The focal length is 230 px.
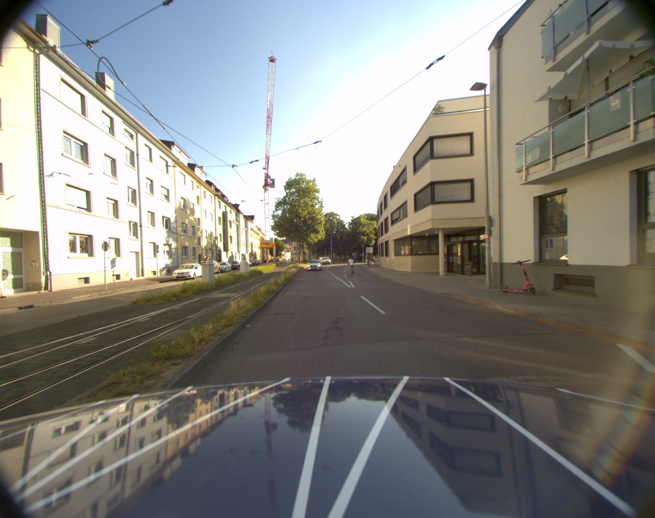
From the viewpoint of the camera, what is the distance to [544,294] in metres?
7.78

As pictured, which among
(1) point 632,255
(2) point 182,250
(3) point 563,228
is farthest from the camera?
(2) point 182,250

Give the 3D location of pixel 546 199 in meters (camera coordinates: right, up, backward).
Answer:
(7.55, 2.15, -7.99)

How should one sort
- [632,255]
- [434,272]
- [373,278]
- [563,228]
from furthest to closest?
1. [434,272]
2. [373,278]
3. [563,228]
4. [632,255]

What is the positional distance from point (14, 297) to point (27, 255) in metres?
2.54

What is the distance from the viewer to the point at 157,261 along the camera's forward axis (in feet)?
74.7

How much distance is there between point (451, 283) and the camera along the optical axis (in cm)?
1162

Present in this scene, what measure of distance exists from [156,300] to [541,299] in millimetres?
13307

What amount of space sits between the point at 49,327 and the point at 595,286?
1538cm

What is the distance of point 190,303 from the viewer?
30.5ft

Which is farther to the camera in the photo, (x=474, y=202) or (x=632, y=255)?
(x=474, y=202)

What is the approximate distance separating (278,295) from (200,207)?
3050 cm

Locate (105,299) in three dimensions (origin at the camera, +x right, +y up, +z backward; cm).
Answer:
(-1112, -188, -1145)

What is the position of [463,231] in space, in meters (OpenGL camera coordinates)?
(11.41, 2.57, -19.47)

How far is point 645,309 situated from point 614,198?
2.82 meters

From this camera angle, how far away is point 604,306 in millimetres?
5930

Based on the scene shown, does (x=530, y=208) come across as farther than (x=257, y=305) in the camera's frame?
Yes

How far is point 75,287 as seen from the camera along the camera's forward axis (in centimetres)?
1400

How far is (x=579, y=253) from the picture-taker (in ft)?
22.2

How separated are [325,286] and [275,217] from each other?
1322 inches

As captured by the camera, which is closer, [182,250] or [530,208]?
[530,208]

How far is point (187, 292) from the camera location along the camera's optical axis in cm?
1089

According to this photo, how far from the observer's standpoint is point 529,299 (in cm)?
715
